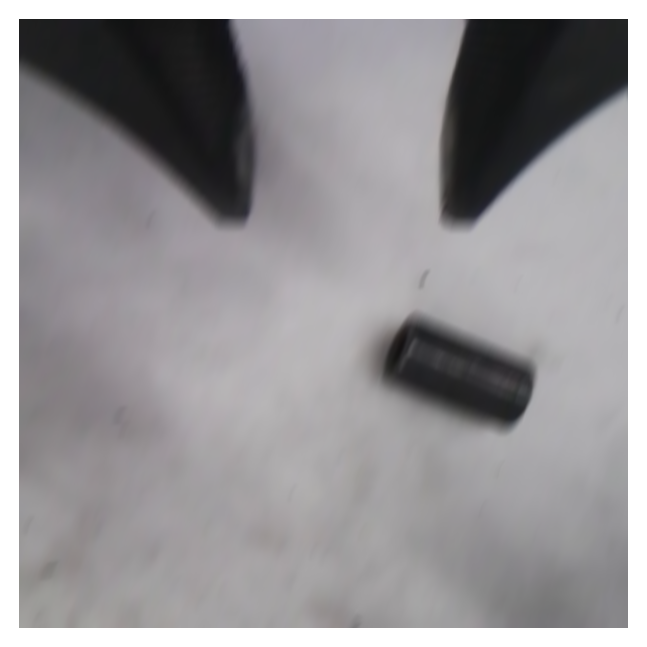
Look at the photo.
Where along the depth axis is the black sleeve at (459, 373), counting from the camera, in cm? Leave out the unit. 15.0
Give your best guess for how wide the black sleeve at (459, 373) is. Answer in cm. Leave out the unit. 1.7
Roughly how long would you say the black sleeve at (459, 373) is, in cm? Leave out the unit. 3.7
